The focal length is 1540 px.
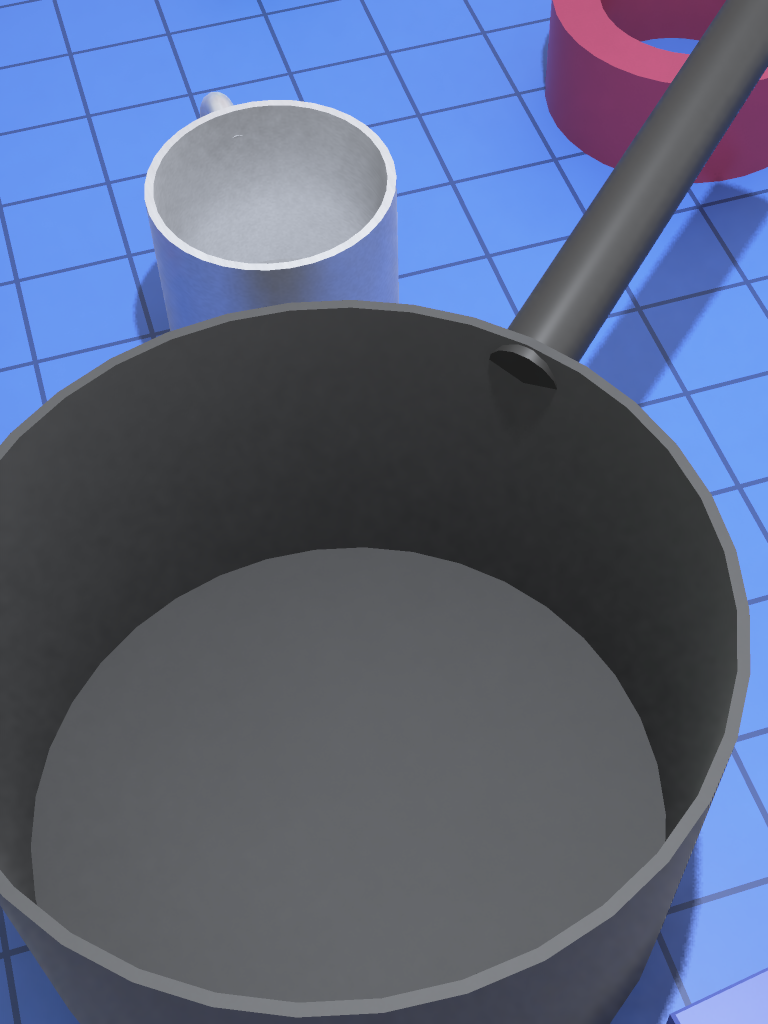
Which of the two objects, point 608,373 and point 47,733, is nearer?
point 47,733

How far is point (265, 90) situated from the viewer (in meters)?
0.663

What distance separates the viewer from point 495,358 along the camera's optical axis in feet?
1.394

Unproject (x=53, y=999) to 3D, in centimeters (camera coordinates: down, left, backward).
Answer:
(13.6, 9.2, -42.8)

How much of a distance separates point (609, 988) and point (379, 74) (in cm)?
42.6

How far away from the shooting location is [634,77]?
58.9cm

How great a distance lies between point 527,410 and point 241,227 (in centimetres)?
18.8

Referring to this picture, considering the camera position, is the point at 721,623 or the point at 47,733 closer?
the point at 721,623

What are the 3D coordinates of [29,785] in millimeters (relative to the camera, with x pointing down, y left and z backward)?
(81, 105, -455)

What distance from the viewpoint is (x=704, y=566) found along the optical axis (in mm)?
390

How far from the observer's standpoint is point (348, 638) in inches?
19.36

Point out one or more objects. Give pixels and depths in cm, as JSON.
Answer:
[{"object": "pot", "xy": [372, 647], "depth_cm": 49.0}]

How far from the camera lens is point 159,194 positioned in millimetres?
524

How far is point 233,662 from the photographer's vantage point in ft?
1.599

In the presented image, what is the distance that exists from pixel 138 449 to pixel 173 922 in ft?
0.444

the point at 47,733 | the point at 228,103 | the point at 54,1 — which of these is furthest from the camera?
the point at 54,1

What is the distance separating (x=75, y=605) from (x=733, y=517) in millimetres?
222

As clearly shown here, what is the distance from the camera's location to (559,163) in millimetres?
631
